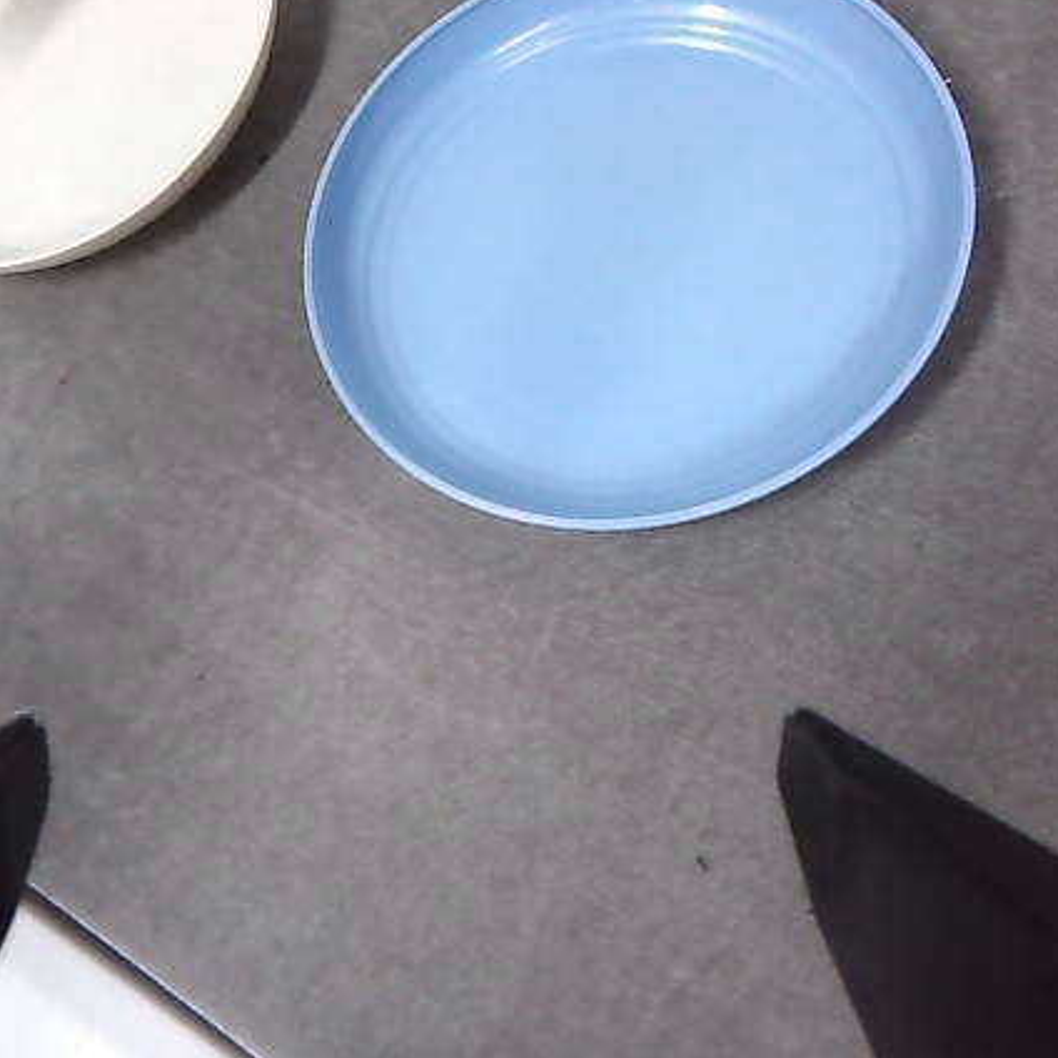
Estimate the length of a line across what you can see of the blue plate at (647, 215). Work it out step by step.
Real size: about 19.7 cm
Edge pixels: (308, 235), (971, 235)
Size in pixels = 971 - 308 = 663 px
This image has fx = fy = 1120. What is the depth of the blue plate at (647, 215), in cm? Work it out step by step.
Distance = focal length * real size / size in pixels = 1120 * 19.7 / 663 = 33.3 cm
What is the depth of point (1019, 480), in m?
0.310
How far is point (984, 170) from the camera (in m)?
0.340
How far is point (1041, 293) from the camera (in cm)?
32.4
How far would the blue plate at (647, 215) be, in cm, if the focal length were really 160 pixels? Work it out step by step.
Distance = focal length * real size / size in pixels = 160 * 19.7 / 663 = 4.8 cm
